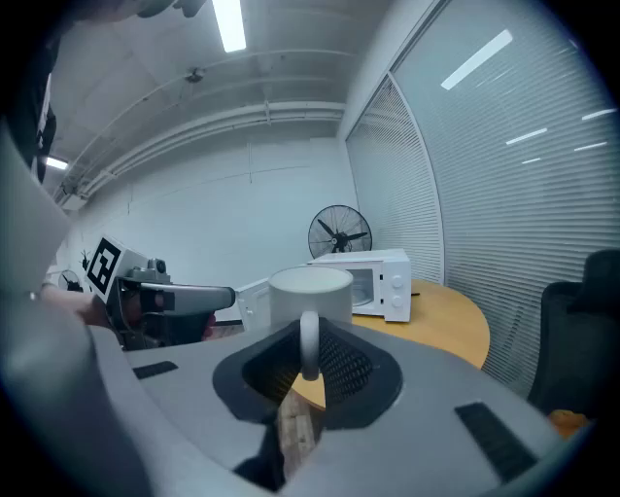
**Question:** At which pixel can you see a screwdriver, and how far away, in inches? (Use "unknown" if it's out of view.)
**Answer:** unknown

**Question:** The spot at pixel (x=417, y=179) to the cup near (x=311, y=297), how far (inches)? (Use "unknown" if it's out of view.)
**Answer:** 45.9

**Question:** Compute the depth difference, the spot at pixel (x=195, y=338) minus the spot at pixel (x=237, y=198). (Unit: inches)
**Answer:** -67.5

